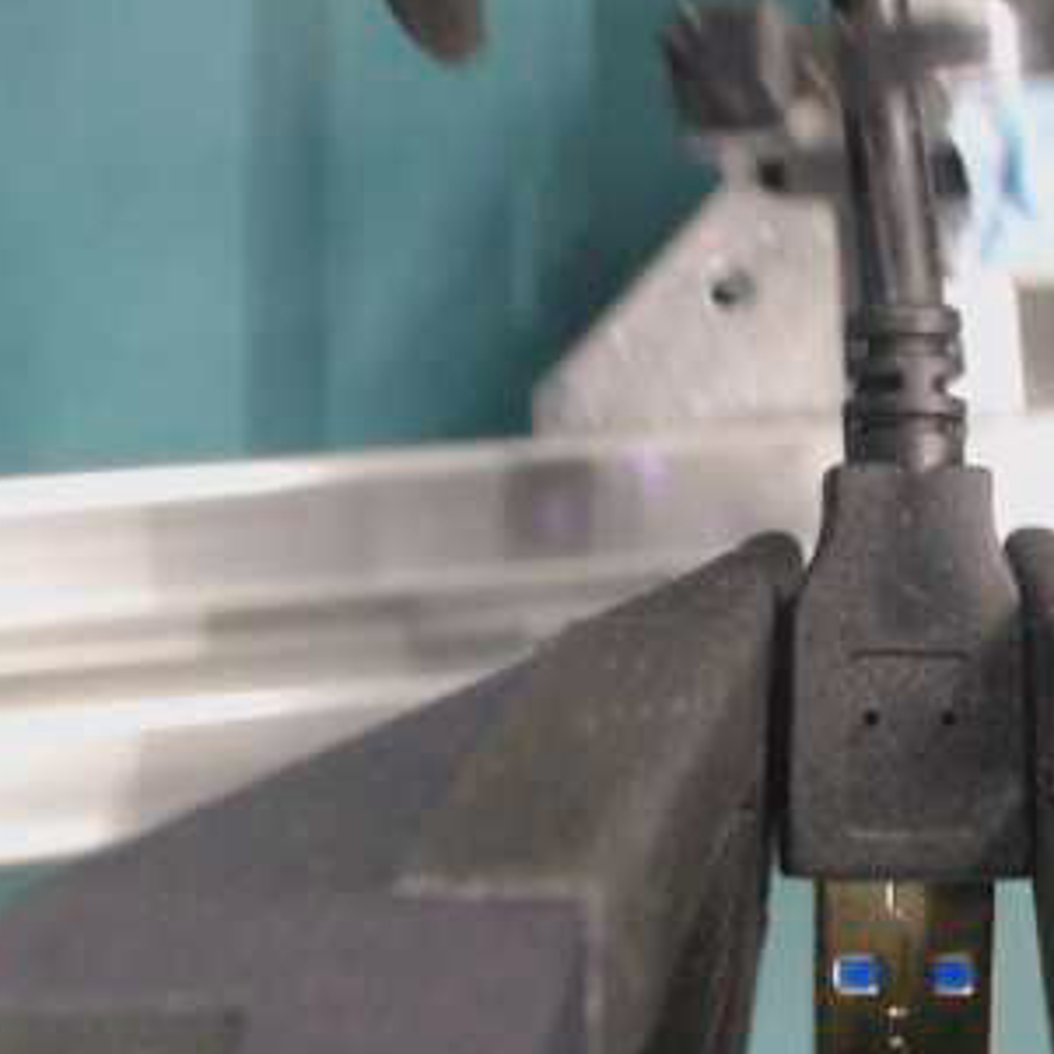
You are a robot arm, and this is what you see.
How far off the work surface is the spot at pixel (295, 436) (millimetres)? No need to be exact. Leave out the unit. 0
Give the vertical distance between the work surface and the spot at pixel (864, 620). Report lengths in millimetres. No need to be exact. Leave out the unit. 78
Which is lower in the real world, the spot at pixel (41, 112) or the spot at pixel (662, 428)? spot at pixel (41, 112)
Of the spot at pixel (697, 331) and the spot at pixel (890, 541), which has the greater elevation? spot at pixel (890, 541)
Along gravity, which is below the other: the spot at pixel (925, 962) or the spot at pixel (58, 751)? spot at pixel (58, 751)
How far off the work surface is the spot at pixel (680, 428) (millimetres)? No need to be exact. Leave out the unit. 27
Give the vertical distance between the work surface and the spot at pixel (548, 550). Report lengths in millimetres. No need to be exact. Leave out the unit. 28
